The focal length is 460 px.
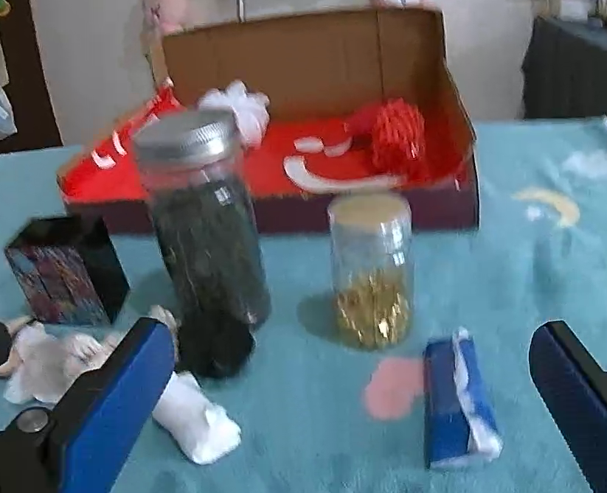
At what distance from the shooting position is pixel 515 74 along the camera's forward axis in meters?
1.262

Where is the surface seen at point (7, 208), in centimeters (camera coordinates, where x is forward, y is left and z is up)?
(48.3, 37.4, 3.6)

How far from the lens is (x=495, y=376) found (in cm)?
21.5

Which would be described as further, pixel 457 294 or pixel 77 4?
pixel 77 4

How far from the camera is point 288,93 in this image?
0.547 meters

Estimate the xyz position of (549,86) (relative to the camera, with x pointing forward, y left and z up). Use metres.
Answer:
(1.062, -0.674, 0.431)

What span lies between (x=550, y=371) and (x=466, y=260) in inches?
8.33

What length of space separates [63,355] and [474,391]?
23.5 centimetres

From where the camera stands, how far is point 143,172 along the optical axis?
0.706ft

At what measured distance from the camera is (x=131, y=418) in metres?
0.092

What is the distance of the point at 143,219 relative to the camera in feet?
1.203

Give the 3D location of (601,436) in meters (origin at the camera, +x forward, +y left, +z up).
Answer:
(0.067, -0.055, -0.038)

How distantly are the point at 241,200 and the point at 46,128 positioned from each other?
1793mm

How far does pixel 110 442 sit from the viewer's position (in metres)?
0.081

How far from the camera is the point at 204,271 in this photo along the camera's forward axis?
0.789ft

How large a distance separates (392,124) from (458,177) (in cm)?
12.2

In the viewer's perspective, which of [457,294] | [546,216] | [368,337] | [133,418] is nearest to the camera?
[133,418]

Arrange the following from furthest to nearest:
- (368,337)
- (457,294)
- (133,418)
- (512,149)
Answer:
(512,149), (457,294), (368,337), (133,418)

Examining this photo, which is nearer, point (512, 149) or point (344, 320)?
point (344, 320)

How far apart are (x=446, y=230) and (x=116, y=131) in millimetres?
357

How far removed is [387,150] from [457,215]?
106mm

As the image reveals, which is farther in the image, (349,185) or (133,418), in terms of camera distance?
(349,185)

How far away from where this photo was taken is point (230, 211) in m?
0.233
